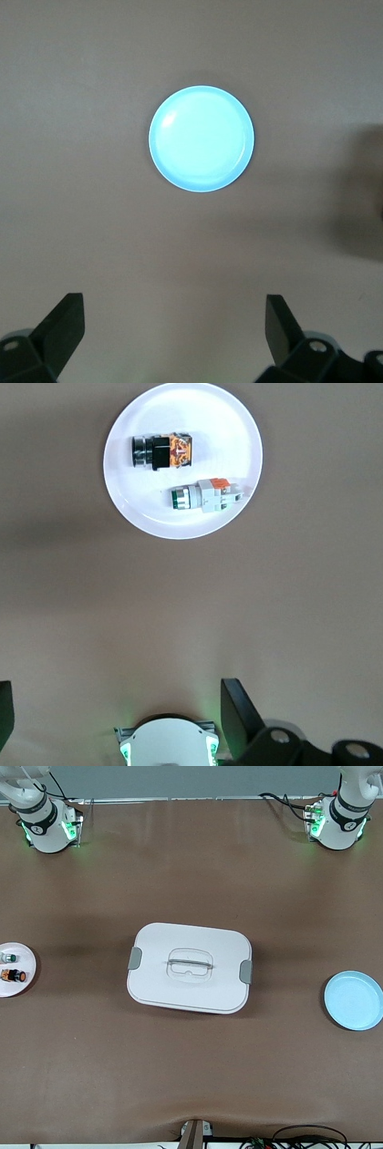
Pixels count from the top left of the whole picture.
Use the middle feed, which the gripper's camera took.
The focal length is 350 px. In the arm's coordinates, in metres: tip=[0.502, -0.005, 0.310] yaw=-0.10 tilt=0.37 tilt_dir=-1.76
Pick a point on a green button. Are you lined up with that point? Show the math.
Green button: at (203, 495)
Spot straight below the gripper: (136, 488)
Error right in the picture ≈ 0.079 m
Error up in the picture ≈ 0.001 m
Picture right, in the arm's axes = (cos(yaw), sin(yaw)) = (cos(-0.10), sin(-0.10)) = (0.995, -0.100)
Picture up, in the arm's axes = (-sin(yaw), cos(yaw)) = (0.100, 0.995)
Move = error right × picture right + error up × picture up = 0.079 × (0.995, -0.100) + 0.001 × (0.100, 0.995) = (0.079, -0.007) m
New position = tip + move = (0.502, -0.005) + (0.079, -0.007) = (0.581, -0.012) m
Length of the move = √(0.079² + (-0.007)²) = 0.079 m
Lined up (within 0.02 m)? 0.079 ≥ 0.02, so no
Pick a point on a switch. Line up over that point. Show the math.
Switch: at (162, 451)
Spot straight below the gripper: (136, 488)
Error right in the picture ≈ 0.031 m
Error up in the picture ≈ 0.049 m
Picture right, in the arm's axes = (cos(yaw), sin(yaw)) = (cos(-0.10), sin(-0.10)) = (0.995, -0.100)
Picture up, in the arm's axes = (-sin(yaw), cos(yaw)) = (0.100, 0.995)
Move = error right × picture right + error up × picture up = 0.031 × (0.995, -0.100) + 0.049 × (0.100, 0.995) = (0.036, 0.046) m
New position = tip + move = (0.502, -0.005) + (0.036, 0.046) = (0.538, 0.041) m
Length of the move = √(0.036² + 0.046²) = 0.058 m
Lined up to begin with (within 0.02 m)? 0.058 ≥ 0.02, so no
